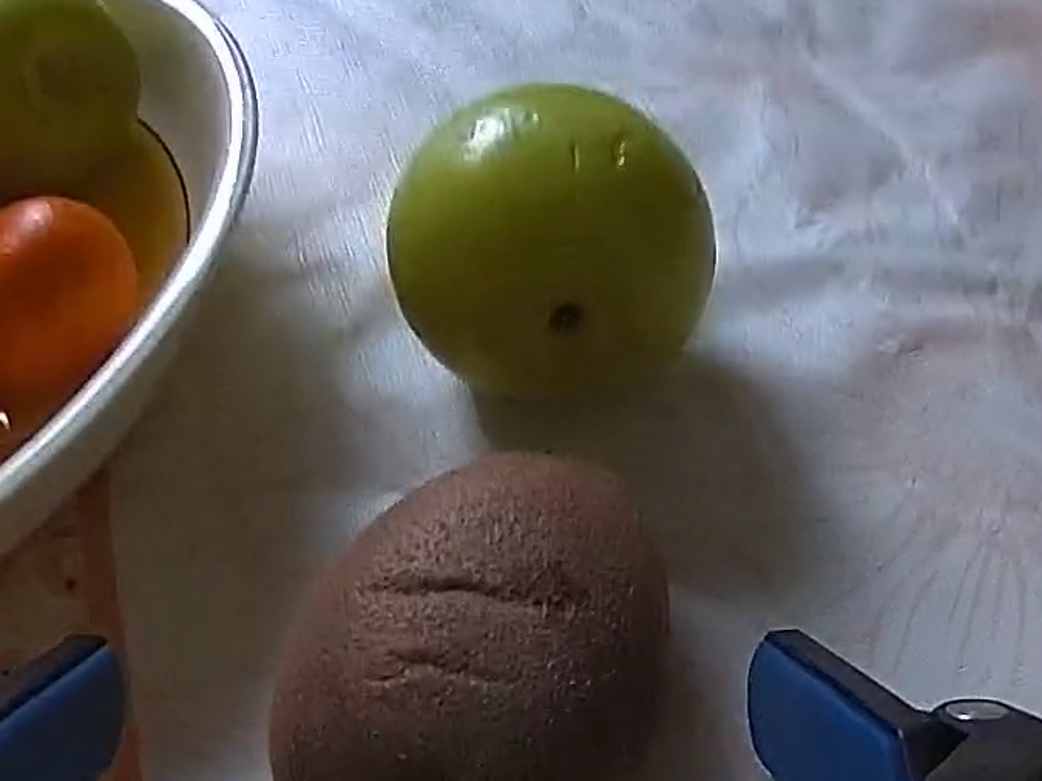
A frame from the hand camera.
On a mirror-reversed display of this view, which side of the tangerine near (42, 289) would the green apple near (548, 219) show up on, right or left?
left

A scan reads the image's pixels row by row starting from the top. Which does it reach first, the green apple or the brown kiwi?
the green apple

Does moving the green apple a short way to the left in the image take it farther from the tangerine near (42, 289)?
no

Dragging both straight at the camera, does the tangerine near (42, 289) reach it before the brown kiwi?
no

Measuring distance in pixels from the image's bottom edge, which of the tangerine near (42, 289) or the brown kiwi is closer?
the brown kiwi

